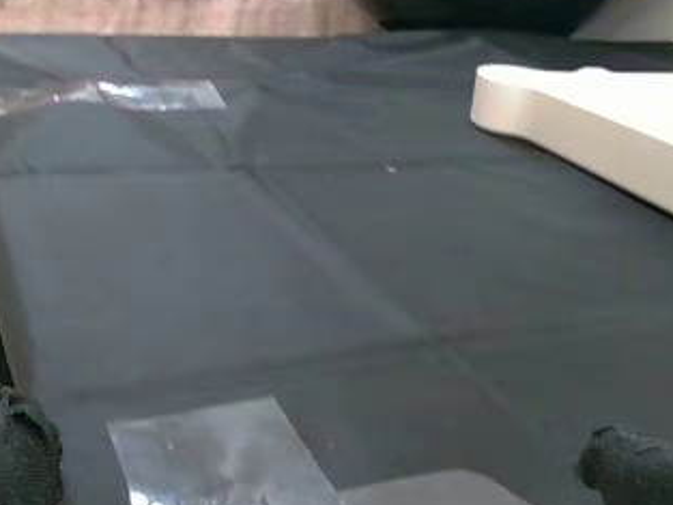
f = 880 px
Say how far point 93,203 is from point 314,33. I need it in centimeters.
Answer: 78.7 cm
Say how far point 345,18 is from point 622,443. I need it in centimeters.
Answer: 100.6 cm
Say how far point 327,162 is from point 179,267. I need it in centimeters.
Answer: 15.5 cm
Give me the depth of point 345,18. I need it in centimeters.
Answer: 106.3 cm
point 573,297 vs point 314,33, which is further away
Answer: point 314,33
point 327,162 further from lens than point 93,203
True or false?
Answer: true
Given point 622,443 and point 179,267, return the one closer to the camera.
Answer: point 622,443
